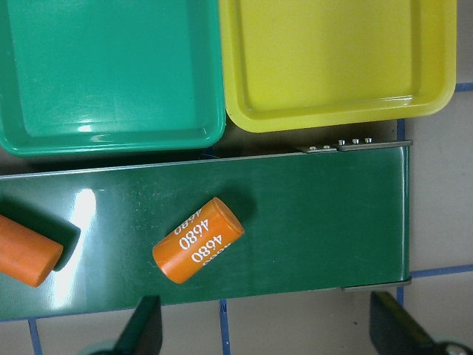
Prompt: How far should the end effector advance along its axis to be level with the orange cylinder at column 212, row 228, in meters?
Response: 0.166 meters

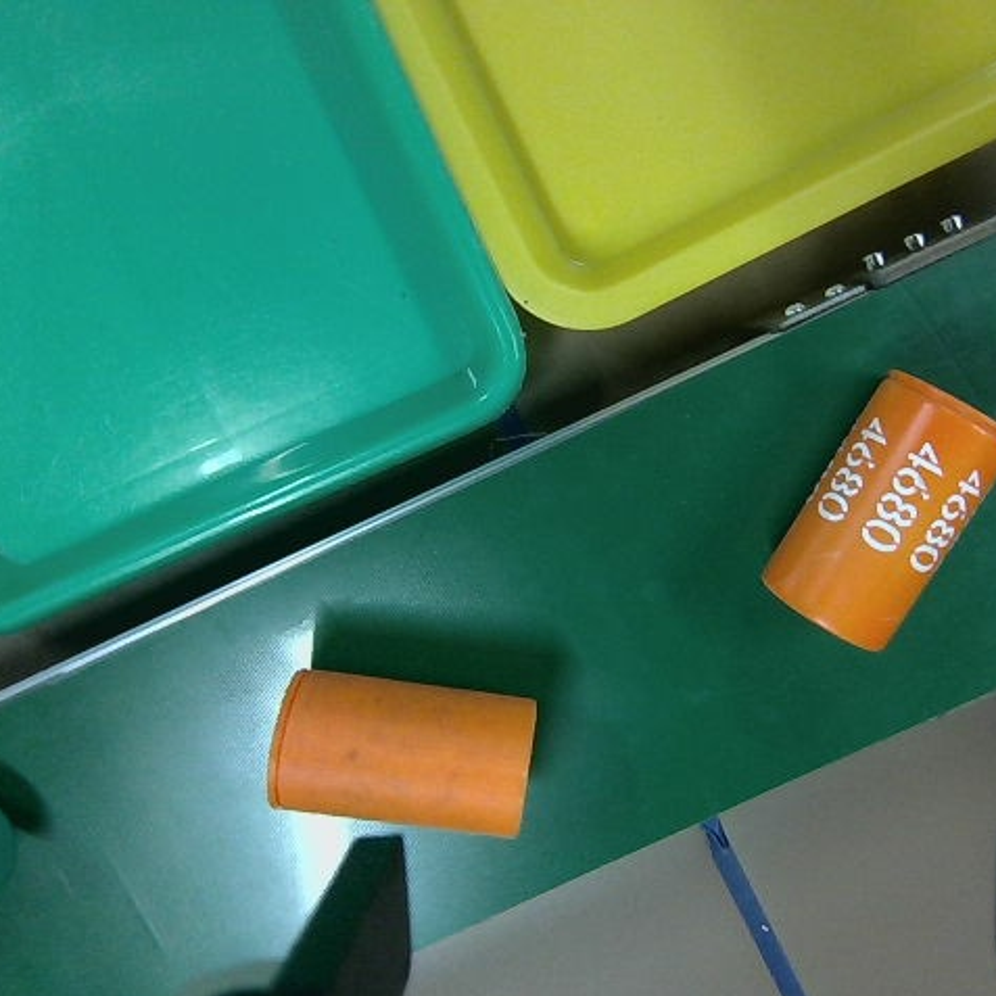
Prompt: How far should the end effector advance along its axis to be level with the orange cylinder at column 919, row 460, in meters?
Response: 0.150 meters

